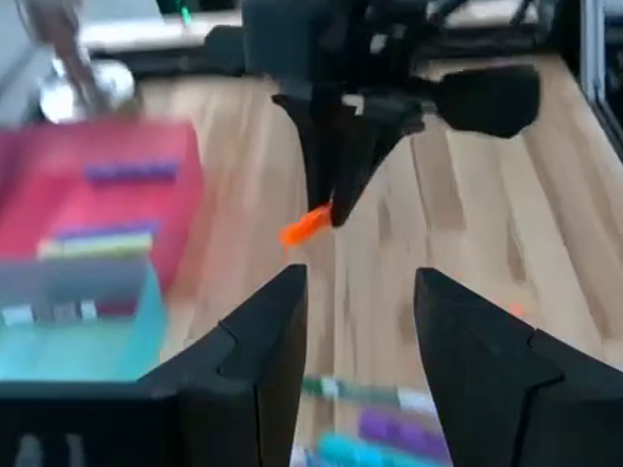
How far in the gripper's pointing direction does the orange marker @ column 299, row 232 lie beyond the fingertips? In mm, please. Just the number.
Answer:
153
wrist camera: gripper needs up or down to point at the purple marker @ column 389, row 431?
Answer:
down
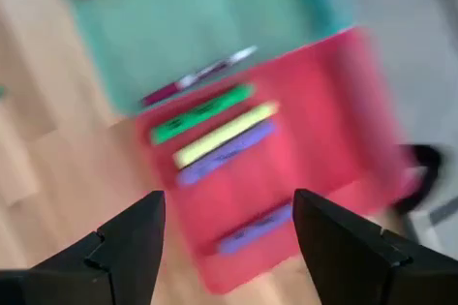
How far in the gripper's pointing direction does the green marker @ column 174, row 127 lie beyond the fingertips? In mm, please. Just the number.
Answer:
223
